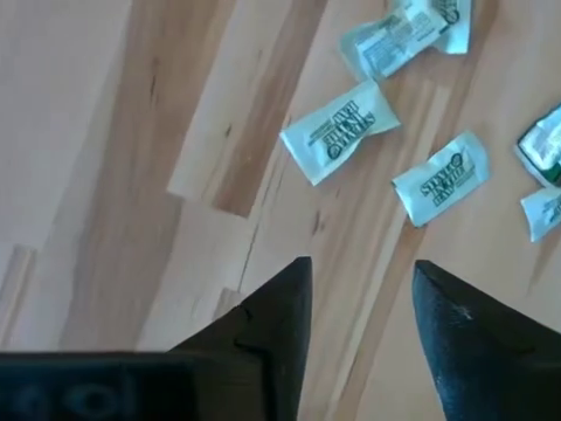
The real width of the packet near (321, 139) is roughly 2.9 cm.
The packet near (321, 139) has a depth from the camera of 20.8 cm.
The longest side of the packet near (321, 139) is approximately 6.1 cm.
